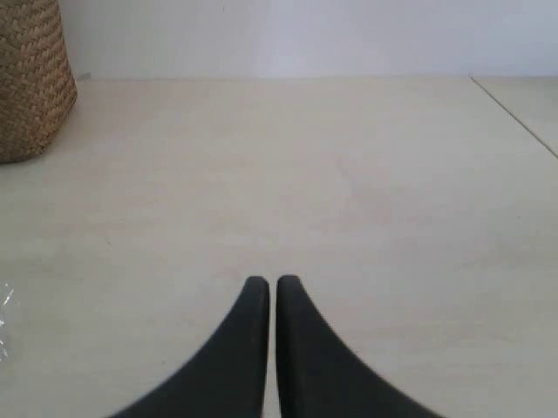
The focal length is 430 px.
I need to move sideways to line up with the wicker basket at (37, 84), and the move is 0.241 m to the left.
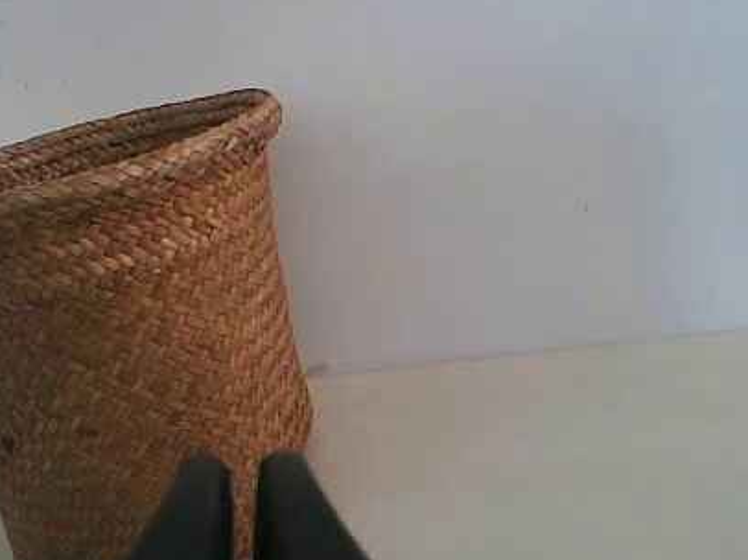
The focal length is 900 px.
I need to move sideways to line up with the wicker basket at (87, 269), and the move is 0.073 m to the left.
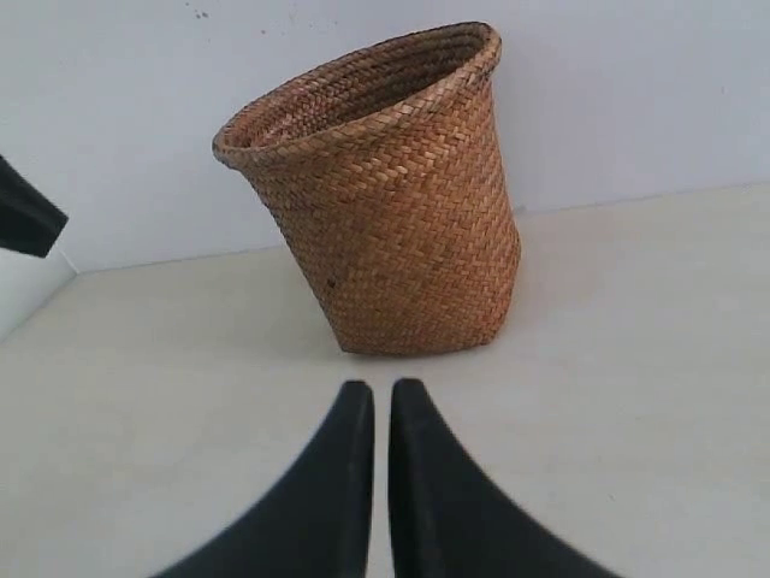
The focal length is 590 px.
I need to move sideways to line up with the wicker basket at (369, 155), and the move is 0.005 m to the left.
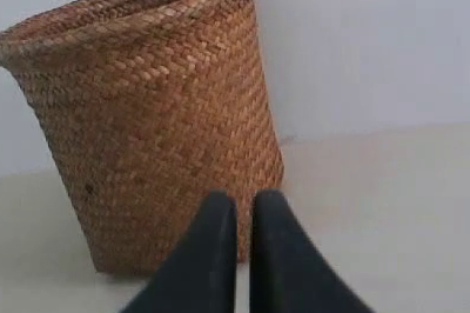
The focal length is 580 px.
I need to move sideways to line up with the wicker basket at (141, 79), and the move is 0.075 m to the left.
